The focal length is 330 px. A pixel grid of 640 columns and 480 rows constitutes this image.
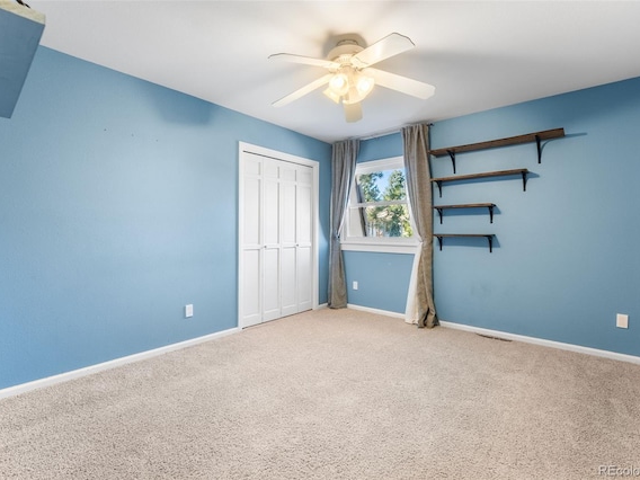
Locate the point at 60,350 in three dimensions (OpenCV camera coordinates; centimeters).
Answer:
(-189, 81, 234)

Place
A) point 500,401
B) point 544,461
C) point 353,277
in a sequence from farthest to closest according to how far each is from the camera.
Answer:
point 353,277 → point 500,401 → point 544,461

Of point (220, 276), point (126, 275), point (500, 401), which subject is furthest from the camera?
point (220, 276)

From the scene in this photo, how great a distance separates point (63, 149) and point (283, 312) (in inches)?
111

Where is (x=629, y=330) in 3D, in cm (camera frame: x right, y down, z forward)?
(262, 77, 287)

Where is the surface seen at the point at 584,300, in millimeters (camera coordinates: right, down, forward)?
(2403, 549, 3071)

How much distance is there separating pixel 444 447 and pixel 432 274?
2.46 meters

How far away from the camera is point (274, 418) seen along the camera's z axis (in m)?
1.93

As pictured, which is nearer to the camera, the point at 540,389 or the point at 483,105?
the point at 540,389

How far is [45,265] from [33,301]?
0.26m

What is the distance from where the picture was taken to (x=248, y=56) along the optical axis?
243 cm

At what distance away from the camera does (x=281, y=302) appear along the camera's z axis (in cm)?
419

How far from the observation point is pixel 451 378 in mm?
2498

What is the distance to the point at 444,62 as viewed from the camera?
2.55 m

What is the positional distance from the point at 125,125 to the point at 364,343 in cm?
290

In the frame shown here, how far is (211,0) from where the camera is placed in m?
1.85

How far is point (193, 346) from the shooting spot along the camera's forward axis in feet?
10.2

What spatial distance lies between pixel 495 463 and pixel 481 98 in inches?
120

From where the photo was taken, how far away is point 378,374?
255cm

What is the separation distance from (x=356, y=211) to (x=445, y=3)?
3.01 m

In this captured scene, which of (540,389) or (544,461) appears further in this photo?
(540,389)

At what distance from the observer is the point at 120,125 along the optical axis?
2.66 meters

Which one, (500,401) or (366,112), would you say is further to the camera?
(366,112)
